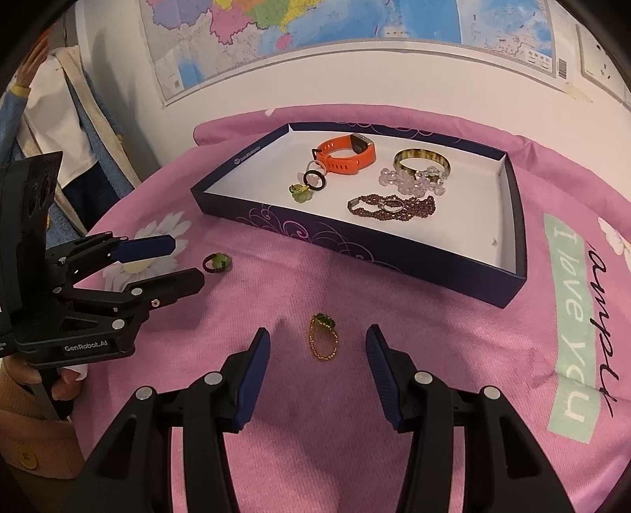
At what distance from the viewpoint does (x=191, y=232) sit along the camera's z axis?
224mm

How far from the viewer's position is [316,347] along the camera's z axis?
128 mm

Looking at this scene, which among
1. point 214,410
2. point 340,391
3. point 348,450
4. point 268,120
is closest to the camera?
point 214,410

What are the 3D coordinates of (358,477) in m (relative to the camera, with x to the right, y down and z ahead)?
(0.019, 0.094, 0.080)

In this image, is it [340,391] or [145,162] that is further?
[145,162]

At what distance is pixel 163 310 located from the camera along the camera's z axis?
0.163m

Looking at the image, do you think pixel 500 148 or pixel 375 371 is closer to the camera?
pixel 375 371

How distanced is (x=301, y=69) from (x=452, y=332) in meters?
0.423

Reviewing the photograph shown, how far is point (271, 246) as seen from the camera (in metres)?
0.186

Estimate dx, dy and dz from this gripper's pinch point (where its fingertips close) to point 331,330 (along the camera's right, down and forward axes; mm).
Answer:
(7, -5, 3)

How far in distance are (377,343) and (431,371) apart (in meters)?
0.039

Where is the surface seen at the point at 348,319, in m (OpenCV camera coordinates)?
(0.018, 0.026, 0.136)

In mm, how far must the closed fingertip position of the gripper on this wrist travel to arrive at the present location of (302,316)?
20

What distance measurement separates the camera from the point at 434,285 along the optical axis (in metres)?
0.138

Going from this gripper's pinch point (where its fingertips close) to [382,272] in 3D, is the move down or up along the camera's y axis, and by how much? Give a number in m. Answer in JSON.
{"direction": "up", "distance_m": 0.037}

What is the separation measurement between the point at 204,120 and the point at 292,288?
59.4cm

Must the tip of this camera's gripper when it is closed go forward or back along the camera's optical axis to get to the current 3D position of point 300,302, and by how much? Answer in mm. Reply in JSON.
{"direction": "forward", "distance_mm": 20}

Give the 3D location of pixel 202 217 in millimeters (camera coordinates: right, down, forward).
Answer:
(-125, -60, 237)

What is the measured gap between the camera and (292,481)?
83 mm

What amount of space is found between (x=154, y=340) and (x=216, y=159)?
12.40 inches

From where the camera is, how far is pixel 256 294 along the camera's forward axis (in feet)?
0.521

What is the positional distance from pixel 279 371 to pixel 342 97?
1.264 ft

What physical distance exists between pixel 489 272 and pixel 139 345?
0.240 metres

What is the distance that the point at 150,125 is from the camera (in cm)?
62.1

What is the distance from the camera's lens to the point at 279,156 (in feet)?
0.947

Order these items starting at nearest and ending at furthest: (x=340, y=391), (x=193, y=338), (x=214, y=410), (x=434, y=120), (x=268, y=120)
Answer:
(x=214, y=410) → (x=340, y=391) → (x=193, y=338) → (x=434, y=120) → (x=268, y=120)

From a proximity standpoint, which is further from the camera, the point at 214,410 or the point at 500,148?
the point at 500,148
